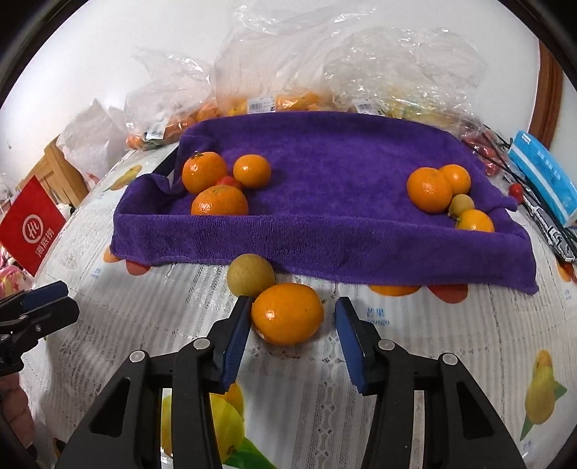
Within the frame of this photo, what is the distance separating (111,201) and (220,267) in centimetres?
23.2

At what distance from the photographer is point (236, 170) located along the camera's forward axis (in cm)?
18.1

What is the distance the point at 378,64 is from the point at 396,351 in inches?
11.84

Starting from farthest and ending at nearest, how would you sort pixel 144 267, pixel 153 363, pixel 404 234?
pixel 144 267 > pixel 404 234 > pixel 153 363

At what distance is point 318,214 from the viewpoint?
16.8cm

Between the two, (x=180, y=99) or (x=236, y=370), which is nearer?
(x=236, y=370)

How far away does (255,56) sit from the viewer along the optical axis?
20.7cm

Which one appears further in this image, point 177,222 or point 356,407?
point 177,222

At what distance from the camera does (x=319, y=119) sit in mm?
246

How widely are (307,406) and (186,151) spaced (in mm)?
267

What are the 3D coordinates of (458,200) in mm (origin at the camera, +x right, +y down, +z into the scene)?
(136, -38, 143)

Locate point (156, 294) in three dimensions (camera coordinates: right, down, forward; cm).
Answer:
(-10.0, 3.5, 13.7)

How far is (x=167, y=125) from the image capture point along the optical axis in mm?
283

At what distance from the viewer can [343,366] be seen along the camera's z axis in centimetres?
10.3

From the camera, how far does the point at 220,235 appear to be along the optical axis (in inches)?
5.08

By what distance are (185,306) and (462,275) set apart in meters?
0.188

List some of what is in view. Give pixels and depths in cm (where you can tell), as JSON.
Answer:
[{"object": "red bag", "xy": [32, 227]}, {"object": "purple towel", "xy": [325, 155], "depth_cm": 22.8}, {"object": "yellow-green round fruit", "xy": [251, 275], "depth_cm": 11.8}, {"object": "small orange kumquat", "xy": [287, 314], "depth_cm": 9.9}, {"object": "blue box", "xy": [545, 180]}]

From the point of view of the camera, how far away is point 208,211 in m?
0.140
